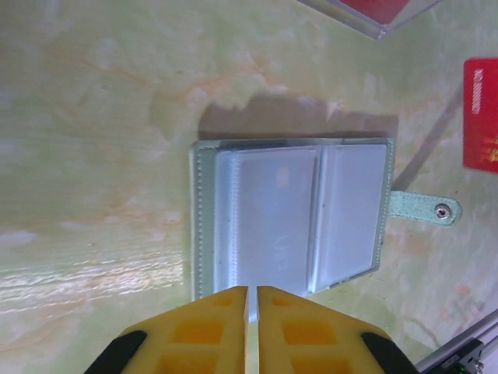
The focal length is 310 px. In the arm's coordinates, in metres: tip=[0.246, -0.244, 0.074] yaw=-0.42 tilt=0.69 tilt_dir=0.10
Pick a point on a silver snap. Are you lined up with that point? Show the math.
Silver snap: at (443, 212)
Going straight down, the gripper lands at: (176, 229)
Gap right in the picture ≈ 0.186 m
Gap up in the picture ≈ -0.011 m, after correcting for the viewing angle (in raw pixels, the point is above the landing spot)
Picture right, in the arm's axes = (cos(yaw), sin(yaw)) = (cos(-0.42), sin(-0.42)) = (0.913, -0.408)
Picture up, in the arm's axes = (-sin(yaw), cos(yaw)) = (0.408, 0.913)
Move = gap right × picture right + gap up × picture up = 0.186 × (0.913, -0.408) + (-0.011) × (0.408, 0.913) = (0.165, -0.086) m
New position = tip + move = (0.246, -0.244) + (0.165, -0.086) = (0.411, -0.330) m
Length of the move = √(0.165² + (-0.086)²) = 0.186 m
Lined up (within 0.02 m)? 0.186 ≥ 0.02, so no
